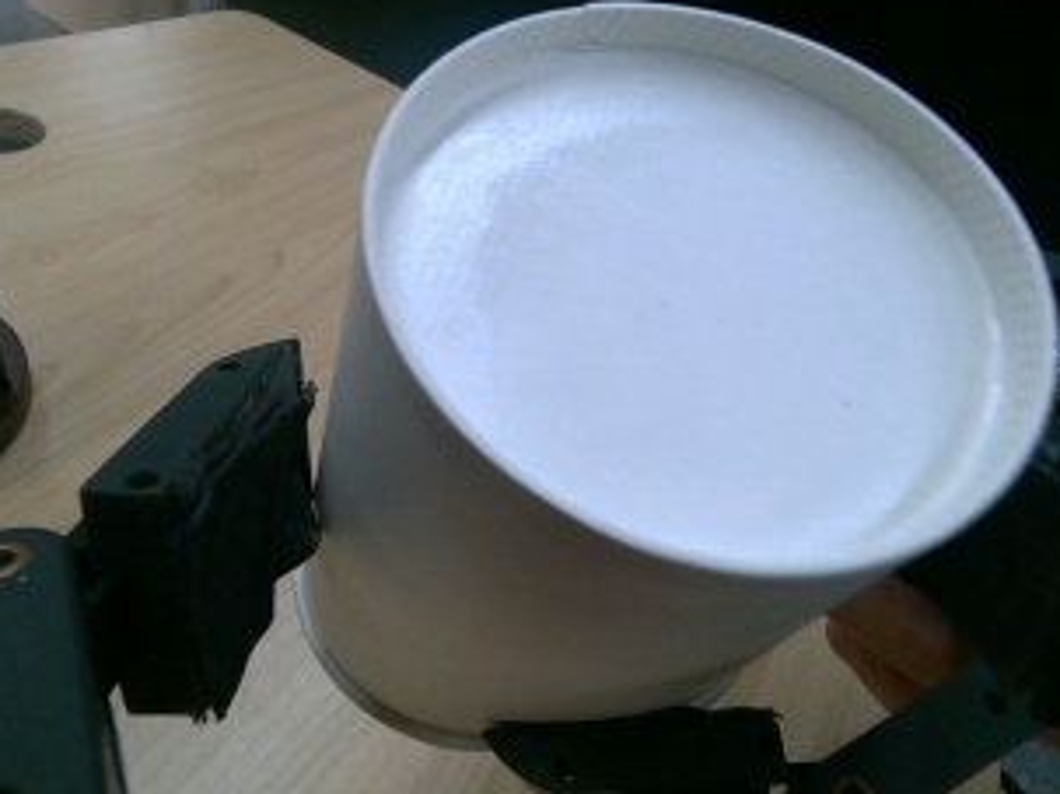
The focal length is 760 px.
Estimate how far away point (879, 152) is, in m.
0.078
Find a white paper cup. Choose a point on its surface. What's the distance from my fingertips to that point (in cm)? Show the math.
Where the fingertips would meet: at (571, 424), depth ≈ 11.4 cm
White paper cup: at (694, 383), depth ≈ 6.5 cm
Forward = object depth - fingertip depth = 6.5 - 11.4 = -4.9 cm
Right of the fingertips ≈ 0.6 cm
Down from the fingertips ≈ -0.7 cm
Total distance = √(forward² + right² + down²) = √((-4.9)² + 0.6² + (-0.7)²) = 5.0 cm
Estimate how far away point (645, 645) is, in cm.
7.1
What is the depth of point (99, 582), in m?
0.069
